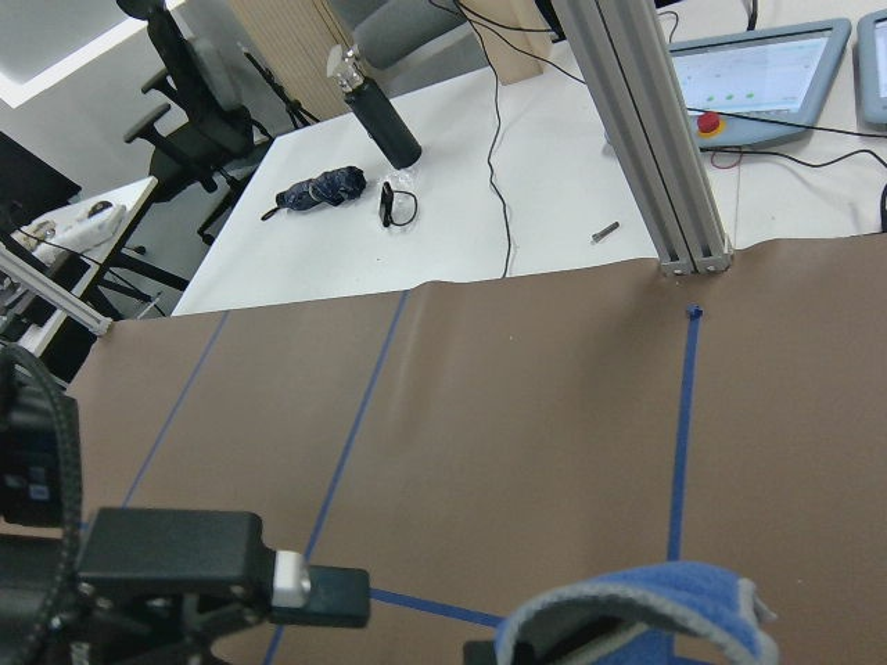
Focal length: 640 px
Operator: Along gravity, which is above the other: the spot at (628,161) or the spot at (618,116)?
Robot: spot at (618,116)
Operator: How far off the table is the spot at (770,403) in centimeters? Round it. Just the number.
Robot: 0
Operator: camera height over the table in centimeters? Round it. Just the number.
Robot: 55
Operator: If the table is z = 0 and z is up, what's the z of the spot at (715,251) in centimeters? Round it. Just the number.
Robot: 3
